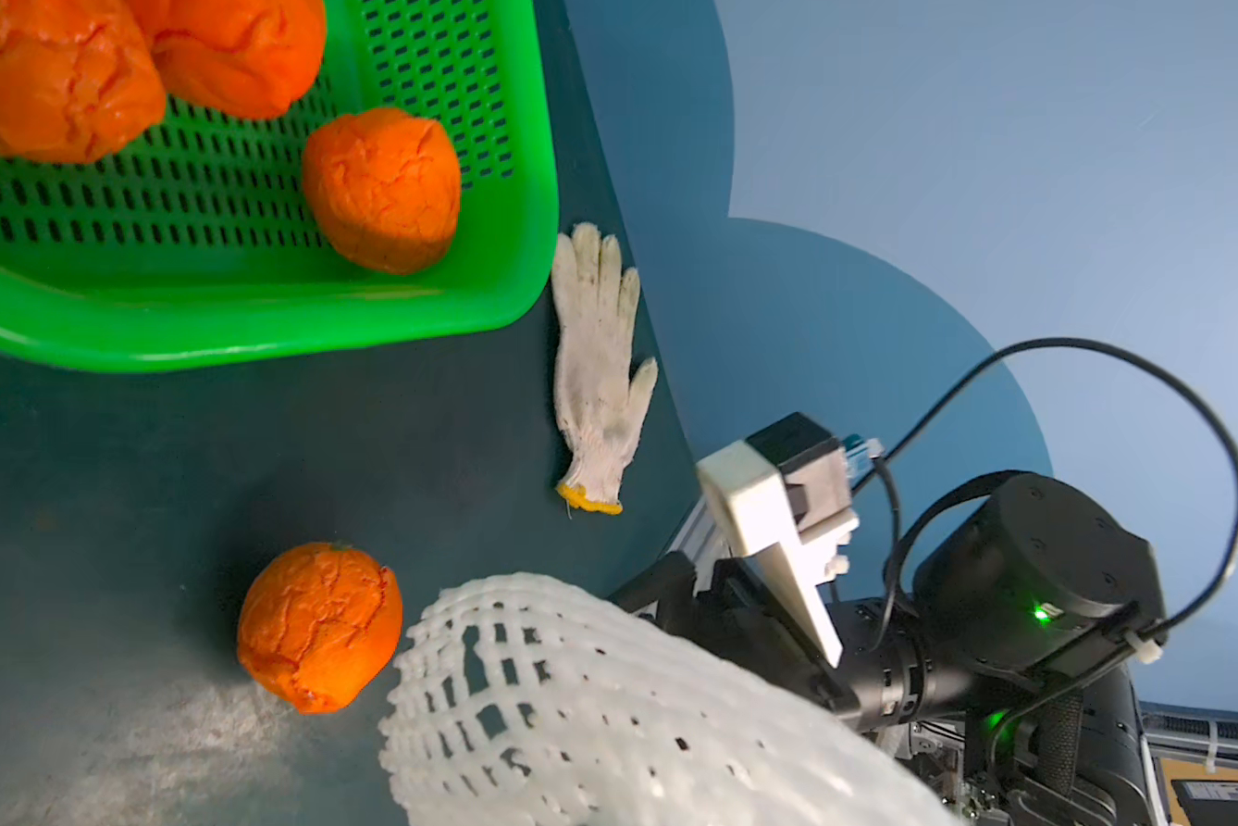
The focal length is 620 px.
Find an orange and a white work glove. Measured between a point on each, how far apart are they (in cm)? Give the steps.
Orange: at (320, 629), depth ≈ 26.0 cm
White work glove: at (604, 405), depth ≈ 49.9 cm
Difference in the image plane ≈ 15.8 cm
Depth difference = 49.9 - 26.0 = 23.9 cm
Straight-line distance = √(difference in the image plane² + depth difference²) = √(15.8² + 23.9²) = 28.7 cm
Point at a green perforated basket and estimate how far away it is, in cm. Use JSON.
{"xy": [154, 258], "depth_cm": 24.5}
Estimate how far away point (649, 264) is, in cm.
61.1
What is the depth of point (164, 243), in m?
0.248
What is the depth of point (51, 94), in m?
0.182
